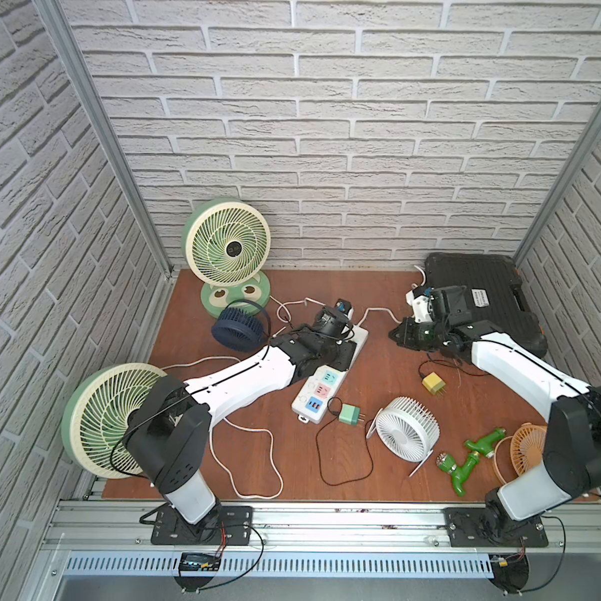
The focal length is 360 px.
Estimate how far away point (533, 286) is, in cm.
115.9
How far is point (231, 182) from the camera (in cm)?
101.5
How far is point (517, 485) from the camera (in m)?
0.616
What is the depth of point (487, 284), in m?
1.097
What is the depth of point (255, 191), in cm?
103.9
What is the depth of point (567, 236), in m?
0.996
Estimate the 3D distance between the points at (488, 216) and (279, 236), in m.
0.651
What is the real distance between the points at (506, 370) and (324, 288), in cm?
69.0
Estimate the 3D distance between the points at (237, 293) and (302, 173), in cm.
40.6
